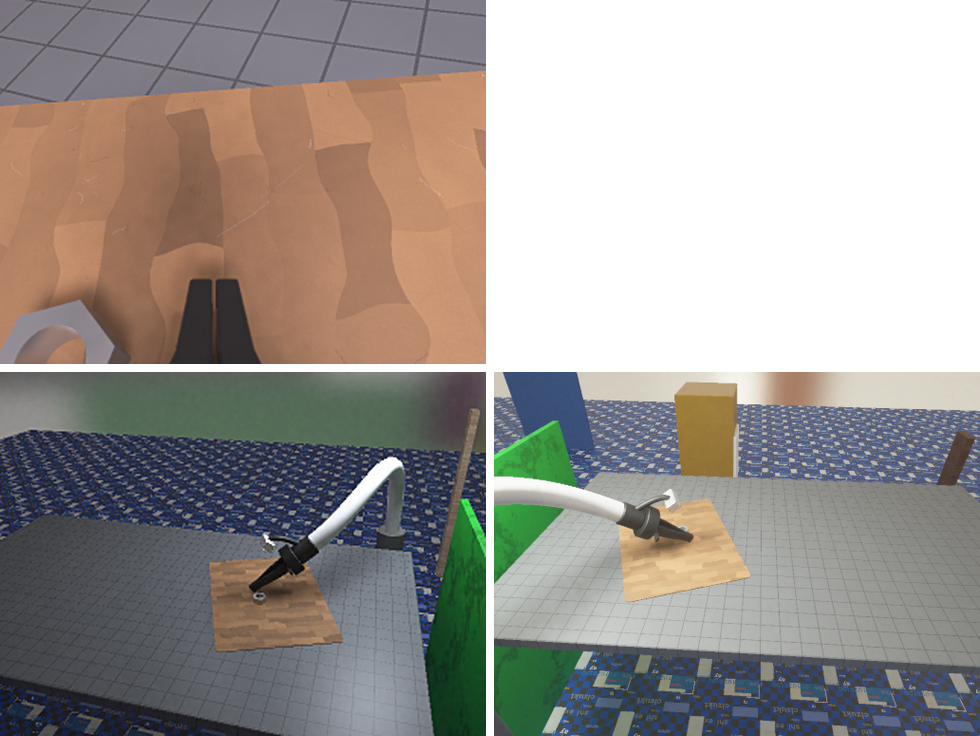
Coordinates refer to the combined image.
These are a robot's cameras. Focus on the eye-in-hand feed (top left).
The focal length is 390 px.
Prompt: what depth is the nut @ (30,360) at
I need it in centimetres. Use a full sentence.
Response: From the viewpoint of this photo, the nut @ (30,360) is 11 centimetres away.

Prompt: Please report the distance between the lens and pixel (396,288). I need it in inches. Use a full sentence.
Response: The estimated depth of pixel (396,288) from the camera is 5 inches.

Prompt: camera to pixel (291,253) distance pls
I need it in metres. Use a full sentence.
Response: In this image, the depth of pixel (291,253) is roughly 0.14 metres.

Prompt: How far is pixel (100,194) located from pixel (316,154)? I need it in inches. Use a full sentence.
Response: Going straight from pixel (100,194) to pixel (316,154) covers 4 inches.

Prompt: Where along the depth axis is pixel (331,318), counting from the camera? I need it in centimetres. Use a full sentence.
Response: The camera is separated from pixel (331,318) by 13 centimetres.

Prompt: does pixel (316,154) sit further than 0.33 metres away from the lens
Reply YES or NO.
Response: NO

